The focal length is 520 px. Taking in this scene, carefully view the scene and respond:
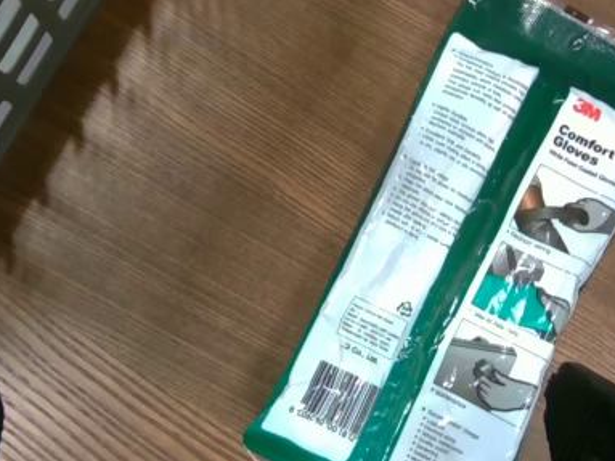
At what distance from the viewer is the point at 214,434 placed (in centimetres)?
28.2

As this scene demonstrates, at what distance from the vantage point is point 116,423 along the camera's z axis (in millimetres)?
277

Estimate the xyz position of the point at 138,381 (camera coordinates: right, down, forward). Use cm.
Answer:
(-9.1, 8.1, 27.9)

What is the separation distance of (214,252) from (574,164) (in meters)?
0.201

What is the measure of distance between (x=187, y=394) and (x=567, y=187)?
23.5 centimetres

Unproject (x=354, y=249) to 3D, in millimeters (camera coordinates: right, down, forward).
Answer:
(24, 10, 278)

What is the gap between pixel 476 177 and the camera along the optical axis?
0.286 metres

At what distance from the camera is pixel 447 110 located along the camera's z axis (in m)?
0.285

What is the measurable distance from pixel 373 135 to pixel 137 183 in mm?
134

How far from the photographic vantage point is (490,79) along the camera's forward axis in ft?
0.945

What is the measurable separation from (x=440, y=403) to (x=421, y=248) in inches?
3.23

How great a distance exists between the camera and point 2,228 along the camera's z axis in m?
0.273

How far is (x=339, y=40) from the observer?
295 mm

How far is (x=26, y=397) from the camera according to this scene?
0.273 metres

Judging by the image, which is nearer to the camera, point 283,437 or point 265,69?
point 283,437

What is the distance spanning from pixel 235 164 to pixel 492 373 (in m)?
0.177

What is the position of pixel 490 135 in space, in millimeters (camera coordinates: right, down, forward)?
(99, -52, 286)

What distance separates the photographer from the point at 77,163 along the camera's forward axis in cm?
27.8

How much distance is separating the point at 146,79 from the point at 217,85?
0.040 metres
